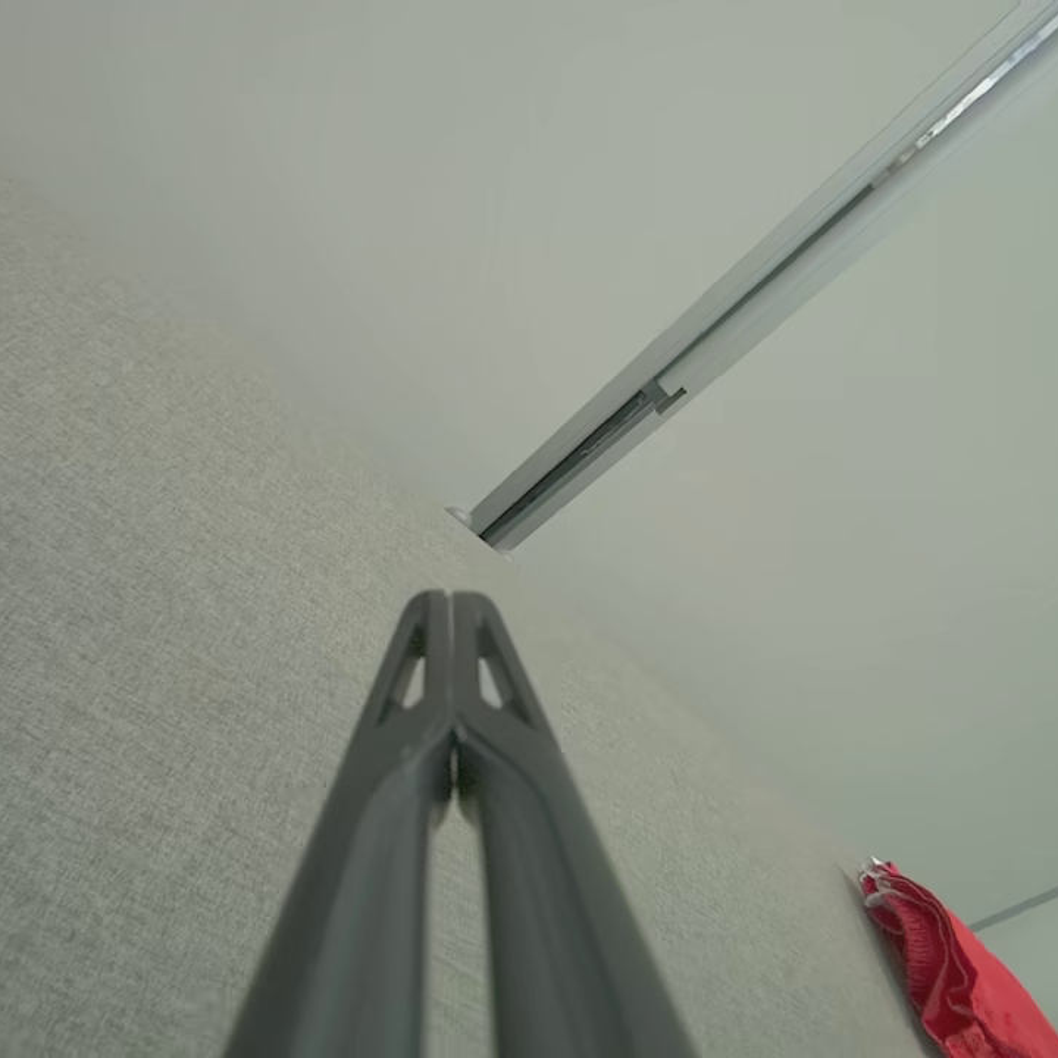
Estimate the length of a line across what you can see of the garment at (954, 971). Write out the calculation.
Physical span ~ 6.2 cm
Edges: (915, 1005), (984, 946)
Span in the image = sqrt((984 - 915)**2 + (1005 - 946)**2) = 91 px
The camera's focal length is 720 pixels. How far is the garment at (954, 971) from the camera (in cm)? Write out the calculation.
Distance = focal length * physical span / span in the image = 720 * 6.2 / 91 = 49.1 cm
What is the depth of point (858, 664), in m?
0.91
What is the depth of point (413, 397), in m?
0.77
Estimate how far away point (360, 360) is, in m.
0.75
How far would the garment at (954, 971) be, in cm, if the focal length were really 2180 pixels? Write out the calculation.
Distance = focal length * physical span / span in the image = 2180 * 6.2 / 91 = 148.5 cm
